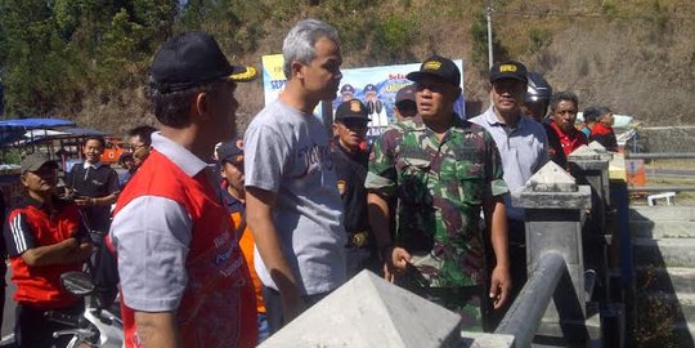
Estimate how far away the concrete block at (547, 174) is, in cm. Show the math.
Opposite edges: (525, 184), (576, 184)
Real span ≈ 24.6 cm
Apparent span = 576 - 525 = 51 px
Focal length ≈ 760 px
Distance from the camera = focal length × real span / apparent span = 760 × 24.6 / 51 = 366.6 cm
